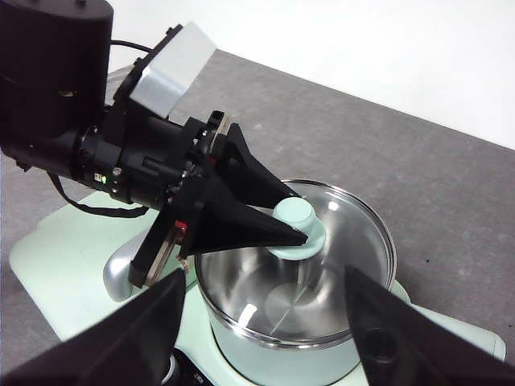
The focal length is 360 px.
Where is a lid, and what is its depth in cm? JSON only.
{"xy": [278, 301], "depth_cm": 30.3}
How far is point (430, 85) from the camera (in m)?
0.638
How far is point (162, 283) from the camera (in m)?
0.108
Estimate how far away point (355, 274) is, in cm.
11.2
